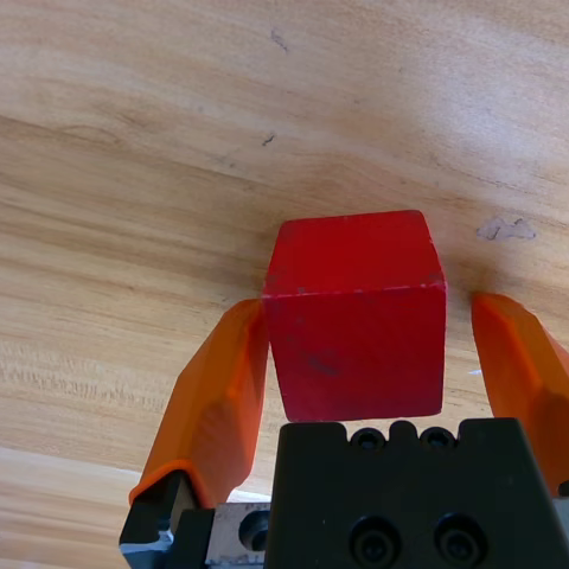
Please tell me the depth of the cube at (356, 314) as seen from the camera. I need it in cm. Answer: The camera is 10.0 centimeters from the cube at (356, 314).
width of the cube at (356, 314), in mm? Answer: It's about 38 millimeters across.
